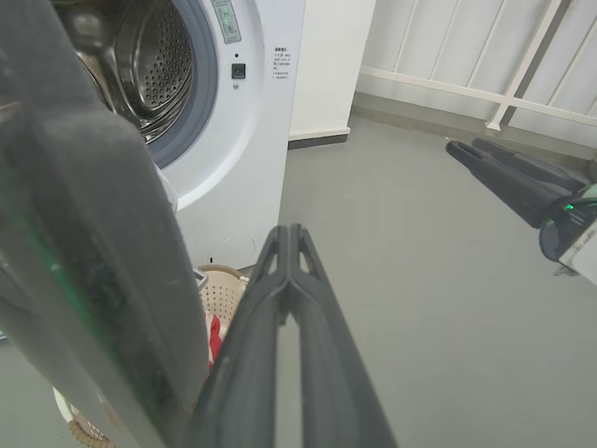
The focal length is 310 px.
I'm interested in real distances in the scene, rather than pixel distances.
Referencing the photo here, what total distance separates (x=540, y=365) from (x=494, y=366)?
11.7 cm

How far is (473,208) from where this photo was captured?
1.171 meters

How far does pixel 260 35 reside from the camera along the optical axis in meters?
0.441

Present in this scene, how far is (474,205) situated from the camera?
118.5 centimetres

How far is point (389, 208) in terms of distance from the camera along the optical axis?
1094mm

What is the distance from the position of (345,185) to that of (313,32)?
0.566 metres

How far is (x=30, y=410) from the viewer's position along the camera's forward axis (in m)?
0.496

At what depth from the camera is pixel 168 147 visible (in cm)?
49.4

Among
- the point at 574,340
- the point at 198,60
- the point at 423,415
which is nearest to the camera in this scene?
the point at 198,60

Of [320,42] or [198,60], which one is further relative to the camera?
[320,42]

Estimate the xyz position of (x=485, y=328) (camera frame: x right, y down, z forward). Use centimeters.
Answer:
(46.1, 25.9, 75.2)

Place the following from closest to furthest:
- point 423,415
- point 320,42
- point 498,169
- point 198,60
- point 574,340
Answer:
point 498,169
point 198,60
point 423,415
point 574,340
point 320,42

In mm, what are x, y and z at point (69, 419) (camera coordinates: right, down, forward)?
(-284, 244, 368)

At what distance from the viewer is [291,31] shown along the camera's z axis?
45.5cm

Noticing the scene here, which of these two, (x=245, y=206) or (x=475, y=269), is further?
(x=475, y=269)

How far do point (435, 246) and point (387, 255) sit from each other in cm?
18.0

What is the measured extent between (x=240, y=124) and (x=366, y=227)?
1.967 ft

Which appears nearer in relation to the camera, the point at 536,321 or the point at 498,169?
the point at 498,169

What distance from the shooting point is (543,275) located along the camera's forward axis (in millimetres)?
917

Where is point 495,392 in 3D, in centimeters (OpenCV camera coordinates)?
(41.1, 35.2, 63.2)

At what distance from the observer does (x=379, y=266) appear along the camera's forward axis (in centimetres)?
87.2

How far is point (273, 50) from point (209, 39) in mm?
96

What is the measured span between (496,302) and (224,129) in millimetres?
818
